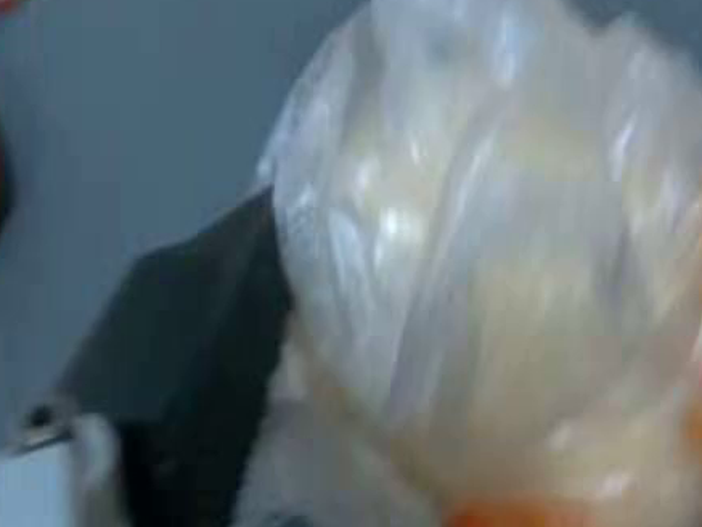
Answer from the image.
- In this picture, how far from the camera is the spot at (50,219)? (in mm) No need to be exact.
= 187
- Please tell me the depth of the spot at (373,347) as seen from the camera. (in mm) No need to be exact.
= 118
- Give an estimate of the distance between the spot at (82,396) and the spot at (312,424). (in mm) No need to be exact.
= 41
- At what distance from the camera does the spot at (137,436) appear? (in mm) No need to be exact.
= 94
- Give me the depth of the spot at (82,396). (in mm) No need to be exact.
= 98
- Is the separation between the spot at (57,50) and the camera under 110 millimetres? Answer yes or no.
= no
